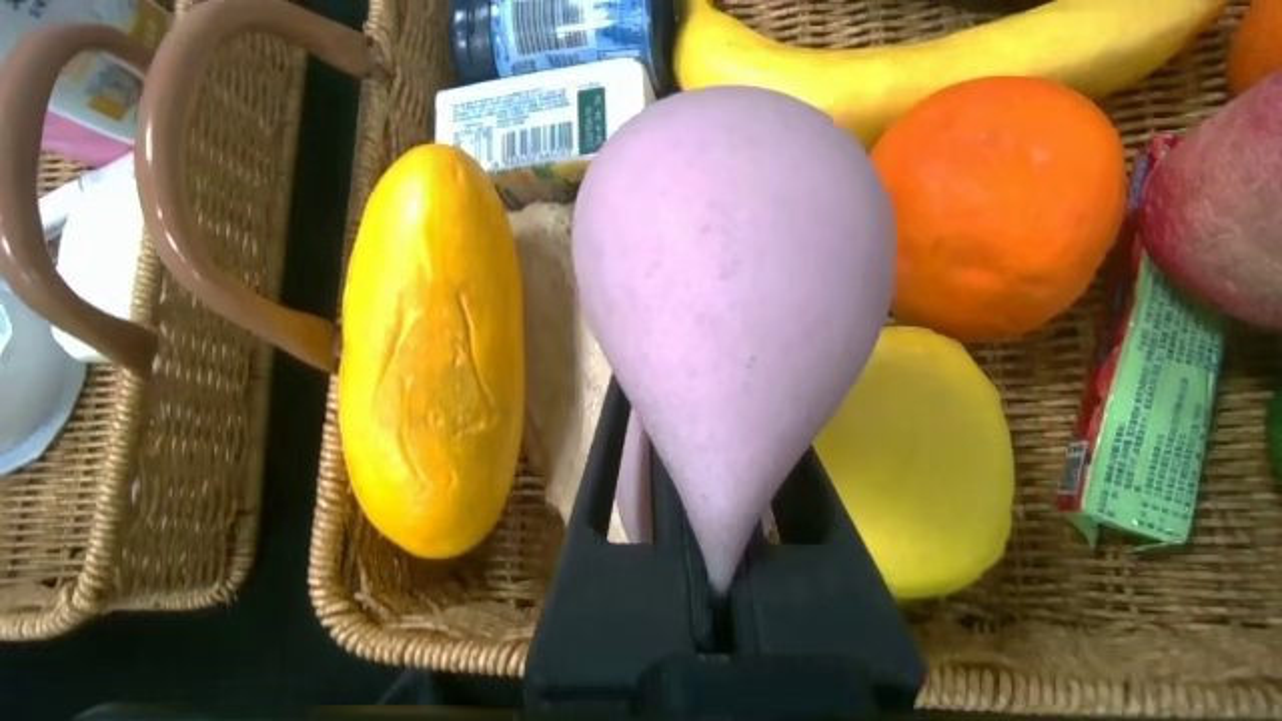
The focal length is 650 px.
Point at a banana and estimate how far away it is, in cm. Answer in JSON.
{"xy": [942, 59], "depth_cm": 20.6}
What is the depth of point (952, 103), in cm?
17.5
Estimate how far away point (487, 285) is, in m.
0.179
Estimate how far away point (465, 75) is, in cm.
24.9
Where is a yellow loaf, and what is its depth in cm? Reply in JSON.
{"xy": [429, 371], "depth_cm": 17.3}
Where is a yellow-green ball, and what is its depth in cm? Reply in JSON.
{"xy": [926, 465], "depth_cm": 17.0}
